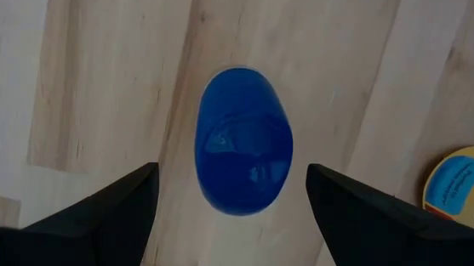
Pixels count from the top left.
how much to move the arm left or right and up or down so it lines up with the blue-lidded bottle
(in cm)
Go 0.2 centimeters right and 1.7 centimeters up.

